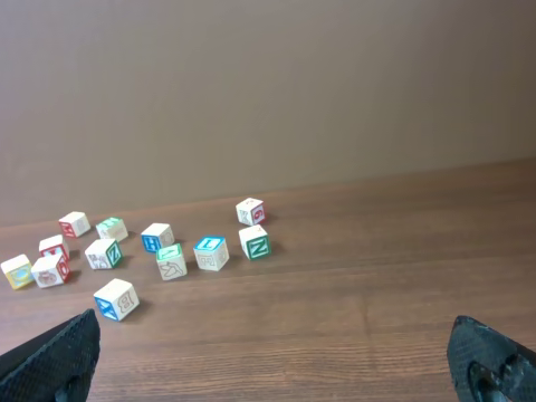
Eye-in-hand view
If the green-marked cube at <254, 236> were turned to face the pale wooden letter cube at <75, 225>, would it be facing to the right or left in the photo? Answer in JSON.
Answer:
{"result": "left"}
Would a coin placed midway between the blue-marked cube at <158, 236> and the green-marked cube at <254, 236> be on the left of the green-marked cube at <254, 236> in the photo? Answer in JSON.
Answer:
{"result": "yes"}
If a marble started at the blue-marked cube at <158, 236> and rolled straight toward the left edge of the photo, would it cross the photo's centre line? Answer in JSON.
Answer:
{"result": "no"}
